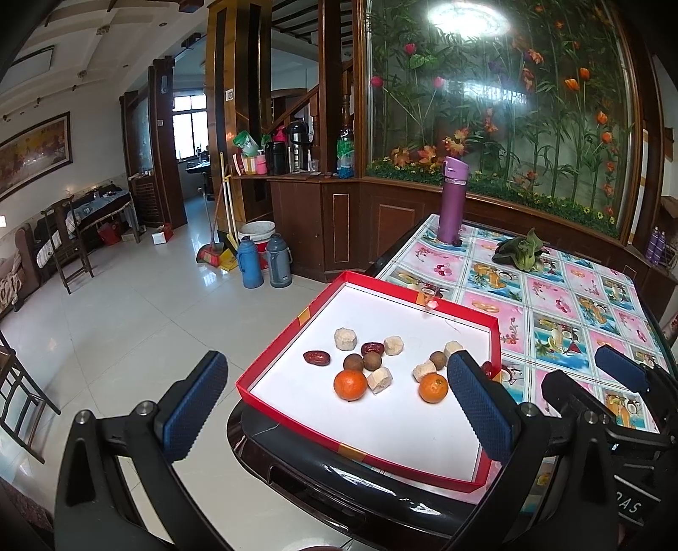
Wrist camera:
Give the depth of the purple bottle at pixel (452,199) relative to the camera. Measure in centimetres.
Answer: 58.1
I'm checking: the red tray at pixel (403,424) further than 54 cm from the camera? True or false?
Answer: false
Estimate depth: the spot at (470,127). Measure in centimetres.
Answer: 111.4
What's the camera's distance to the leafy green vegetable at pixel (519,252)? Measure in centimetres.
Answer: 50.0
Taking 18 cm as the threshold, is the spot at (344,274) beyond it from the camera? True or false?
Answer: true
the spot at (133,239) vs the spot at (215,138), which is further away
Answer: spot at (133,239)
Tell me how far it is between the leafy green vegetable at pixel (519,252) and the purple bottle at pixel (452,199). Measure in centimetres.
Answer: 21.2
